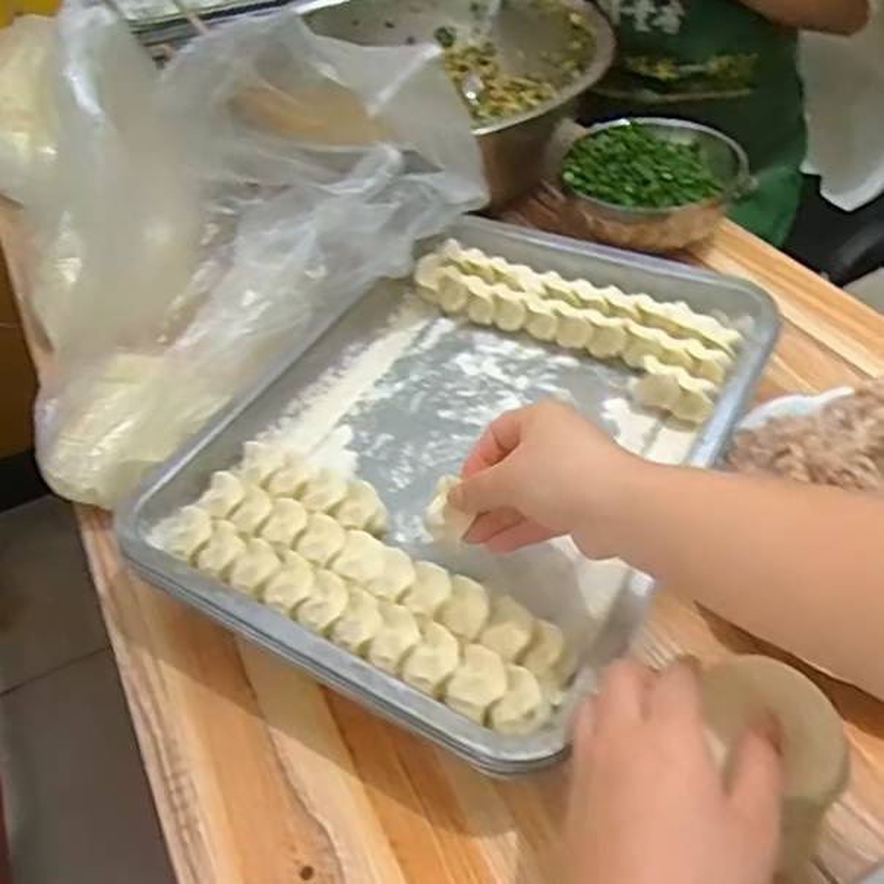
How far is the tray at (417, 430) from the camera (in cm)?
54.1
